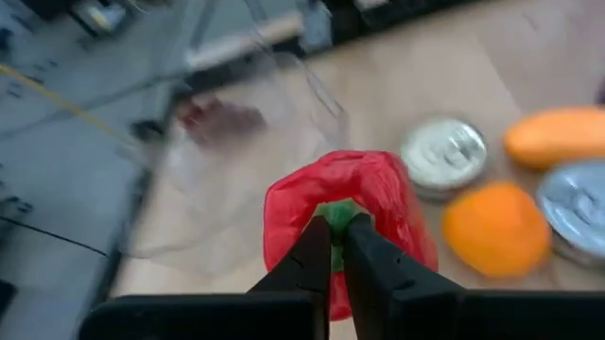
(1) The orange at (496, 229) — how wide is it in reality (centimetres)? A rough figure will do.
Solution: Approx. 7 cm
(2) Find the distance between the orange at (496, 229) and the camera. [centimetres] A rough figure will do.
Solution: Approx. 22 cm
